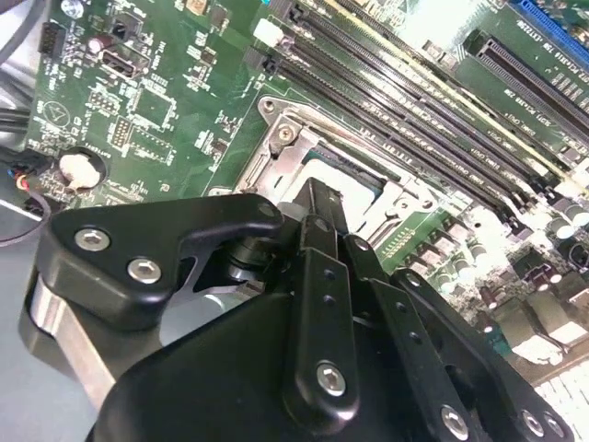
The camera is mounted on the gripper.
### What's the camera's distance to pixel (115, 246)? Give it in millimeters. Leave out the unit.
72

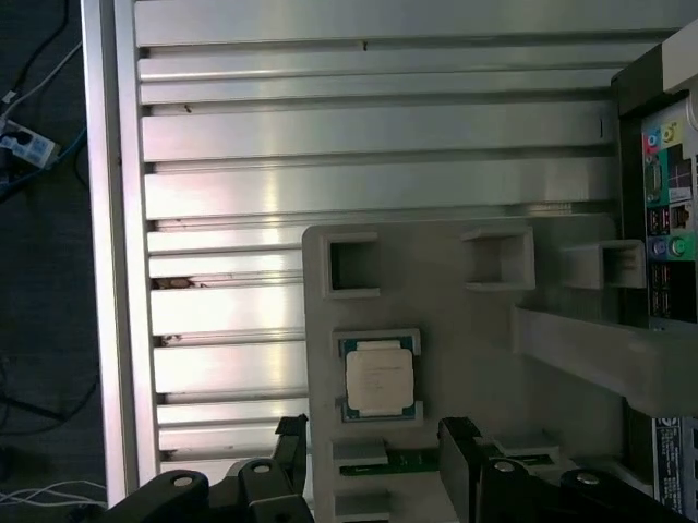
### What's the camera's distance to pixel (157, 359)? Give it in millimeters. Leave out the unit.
294

